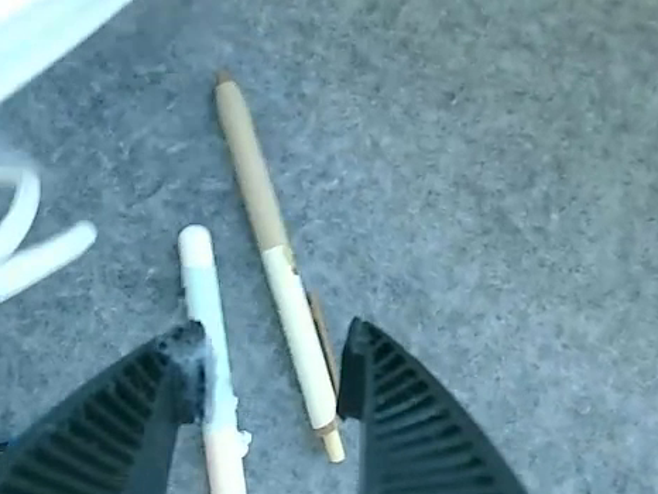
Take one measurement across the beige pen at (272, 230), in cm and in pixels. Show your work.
Physical size ≈ 14.2 cm
Edge pixels: (227, 78), (342, 461)
Apparent size = √((342 - 227)² + (461 - 78)²) = 400 px
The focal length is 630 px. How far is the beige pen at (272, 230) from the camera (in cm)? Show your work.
Distance from the camera = focal length · physical size / apparent size = 630 · 14.2 / 400 = 22.4 cm
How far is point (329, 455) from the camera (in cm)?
22.2
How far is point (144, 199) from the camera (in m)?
0.23
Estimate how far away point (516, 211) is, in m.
0.24
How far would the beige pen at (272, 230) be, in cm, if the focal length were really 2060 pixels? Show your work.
Distance from the camera = focal length · physical size / apparent size = 2060 · 14.2 / 400 = 73.1 cm
